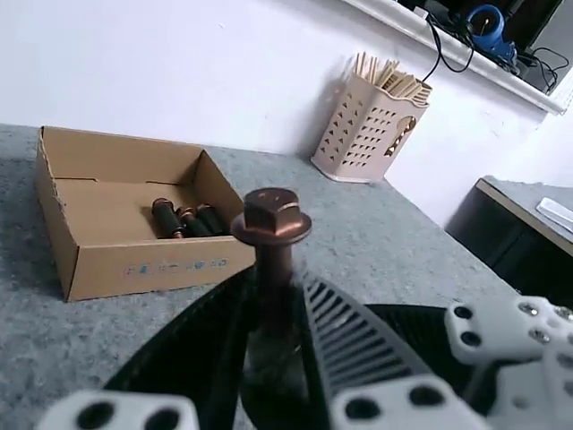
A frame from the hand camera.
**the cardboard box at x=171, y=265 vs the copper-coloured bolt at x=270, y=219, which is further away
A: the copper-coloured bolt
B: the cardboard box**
B

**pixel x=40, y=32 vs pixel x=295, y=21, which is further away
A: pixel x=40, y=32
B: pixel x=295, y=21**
B

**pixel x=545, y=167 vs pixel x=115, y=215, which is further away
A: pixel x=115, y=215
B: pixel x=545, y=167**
B

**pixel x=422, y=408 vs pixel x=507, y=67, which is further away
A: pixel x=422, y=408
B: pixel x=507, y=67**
B

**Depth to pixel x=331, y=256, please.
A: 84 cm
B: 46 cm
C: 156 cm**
B

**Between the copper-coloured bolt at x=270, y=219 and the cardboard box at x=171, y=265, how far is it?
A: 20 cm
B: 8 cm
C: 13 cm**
A

